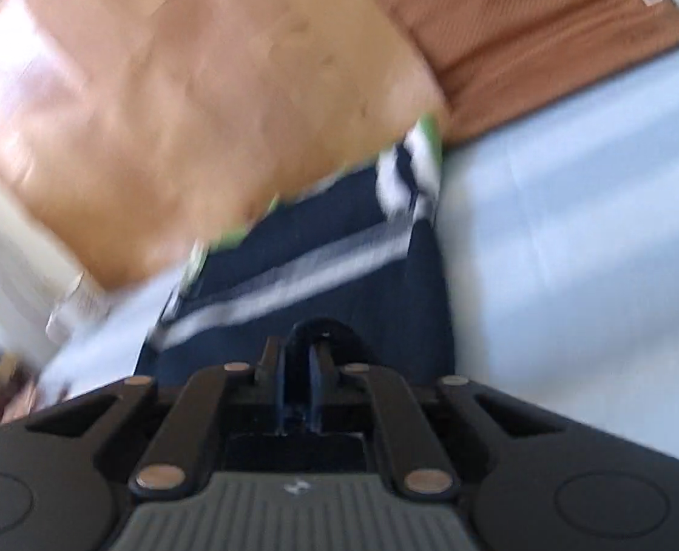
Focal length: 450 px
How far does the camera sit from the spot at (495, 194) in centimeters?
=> 36.3 cm.
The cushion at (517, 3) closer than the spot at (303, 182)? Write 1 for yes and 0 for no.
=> 1
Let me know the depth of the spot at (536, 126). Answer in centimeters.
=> 39.8 cm.
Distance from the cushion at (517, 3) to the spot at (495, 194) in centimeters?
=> 26.1 cm.
